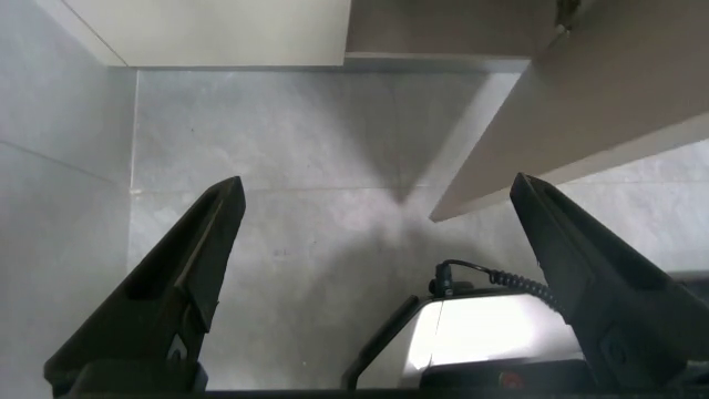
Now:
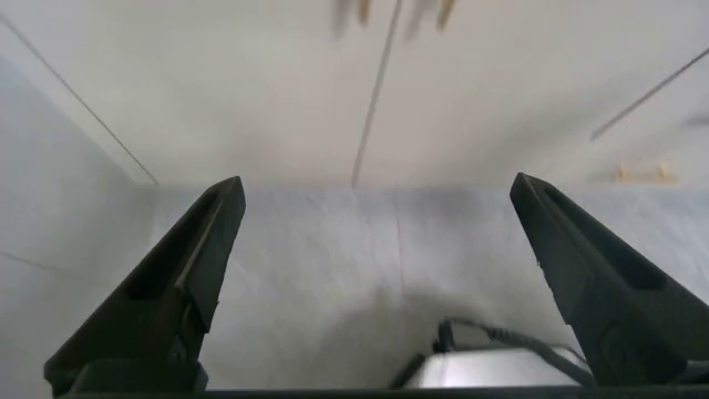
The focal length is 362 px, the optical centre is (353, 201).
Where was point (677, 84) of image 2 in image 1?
out of view
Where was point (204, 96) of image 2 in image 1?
out of view
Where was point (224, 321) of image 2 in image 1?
hidden
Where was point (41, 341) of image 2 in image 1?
[16, 223]
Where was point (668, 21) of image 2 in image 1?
out of view
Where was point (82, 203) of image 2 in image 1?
[35, 79]
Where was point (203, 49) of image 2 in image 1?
out of view
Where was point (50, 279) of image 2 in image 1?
[12, 160]
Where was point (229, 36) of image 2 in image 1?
out of view
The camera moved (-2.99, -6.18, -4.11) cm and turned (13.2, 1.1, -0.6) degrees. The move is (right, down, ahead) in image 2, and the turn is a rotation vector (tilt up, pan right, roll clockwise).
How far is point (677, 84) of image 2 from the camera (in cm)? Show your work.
Same point in image 1: out of view, so can't triangulate
Depth by eye ≈ 53.5 cm
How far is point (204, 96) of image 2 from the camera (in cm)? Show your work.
Same point in image 1: out of view, so can't triangulate
Depth by eye ≈ 49.6 cm
